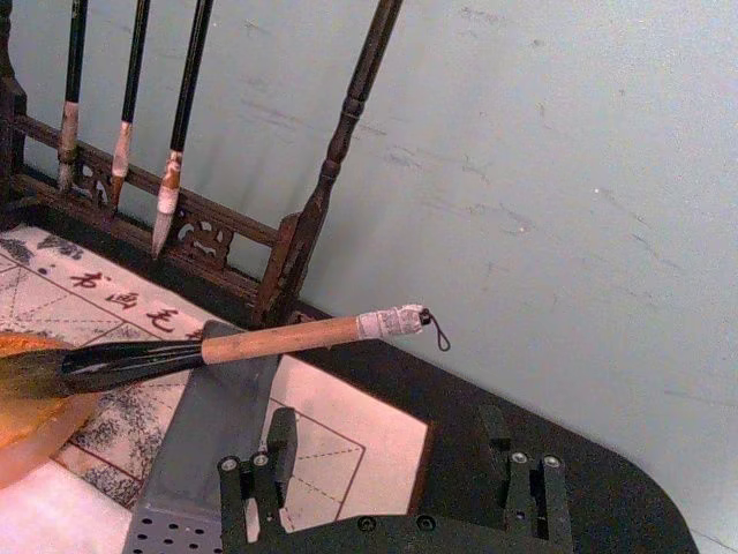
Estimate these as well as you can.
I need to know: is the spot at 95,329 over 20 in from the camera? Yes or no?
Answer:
No.
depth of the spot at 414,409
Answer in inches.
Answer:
Maybe 14.8 in.
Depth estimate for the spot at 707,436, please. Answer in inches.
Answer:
Around 15.8 in.
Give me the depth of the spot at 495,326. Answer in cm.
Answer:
Maybe 42.1 cm.
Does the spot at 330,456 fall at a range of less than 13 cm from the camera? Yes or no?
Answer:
No.
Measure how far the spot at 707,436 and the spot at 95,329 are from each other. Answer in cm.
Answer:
About 51.5 cm apart.
